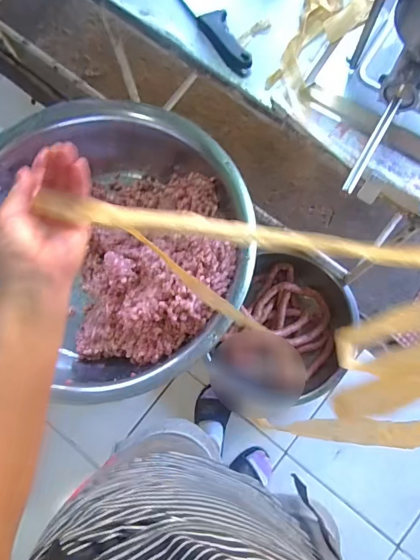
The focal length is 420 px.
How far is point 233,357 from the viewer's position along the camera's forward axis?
1.28 m

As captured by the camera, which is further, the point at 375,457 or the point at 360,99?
the point at 375,457

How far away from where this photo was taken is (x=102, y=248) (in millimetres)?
924

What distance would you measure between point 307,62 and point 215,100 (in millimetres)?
842

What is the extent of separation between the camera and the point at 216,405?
127.4 cm

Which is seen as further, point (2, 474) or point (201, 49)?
point (201, 49)

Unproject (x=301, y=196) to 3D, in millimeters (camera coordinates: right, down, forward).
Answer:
(317, -286, 1471)

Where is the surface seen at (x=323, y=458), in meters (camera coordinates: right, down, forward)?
(0.341, 0.535, 1.242)

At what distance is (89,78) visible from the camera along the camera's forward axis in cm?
160.5

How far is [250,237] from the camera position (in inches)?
12.61

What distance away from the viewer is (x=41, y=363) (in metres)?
0.35

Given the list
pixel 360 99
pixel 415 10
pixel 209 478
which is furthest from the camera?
pixel 360 99

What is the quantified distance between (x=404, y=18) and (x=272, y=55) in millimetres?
245

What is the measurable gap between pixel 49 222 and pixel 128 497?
0.28 meters

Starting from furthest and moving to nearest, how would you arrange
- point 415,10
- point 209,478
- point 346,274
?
point 346,274 > point 415,10 > point 209,478

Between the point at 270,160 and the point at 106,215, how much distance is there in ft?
4.00

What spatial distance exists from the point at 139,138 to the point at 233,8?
33.1 cm

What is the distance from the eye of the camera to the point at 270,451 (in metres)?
1.22

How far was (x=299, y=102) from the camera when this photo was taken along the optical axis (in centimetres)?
73.0

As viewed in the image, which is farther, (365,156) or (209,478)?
(365,156)

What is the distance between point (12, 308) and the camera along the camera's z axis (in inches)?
13.56

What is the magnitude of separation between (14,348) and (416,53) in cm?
66.3

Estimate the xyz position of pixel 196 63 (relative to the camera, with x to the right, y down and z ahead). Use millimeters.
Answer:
(-24, -396, 790)
